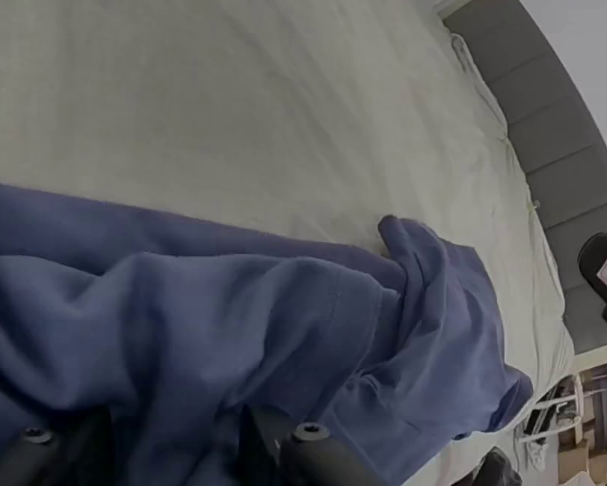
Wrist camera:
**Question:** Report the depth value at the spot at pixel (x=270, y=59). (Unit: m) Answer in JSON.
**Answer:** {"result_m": 0.260}

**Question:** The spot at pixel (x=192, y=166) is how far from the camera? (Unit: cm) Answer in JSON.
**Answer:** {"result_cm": 17.5}

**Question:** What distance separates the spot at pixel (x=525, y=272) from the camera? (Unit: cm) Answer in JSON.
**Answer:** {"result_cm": 84.5}

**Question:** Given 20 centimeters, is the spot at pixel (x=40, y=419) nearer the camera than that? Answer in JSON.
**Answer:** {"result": true}

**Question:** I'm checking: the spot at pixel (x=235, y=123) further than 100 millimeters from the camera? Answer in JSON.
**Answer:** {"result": true}

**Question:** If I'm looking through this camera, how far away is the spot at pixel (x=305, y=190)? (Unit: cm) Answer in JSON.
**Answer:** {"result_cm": 24.1}

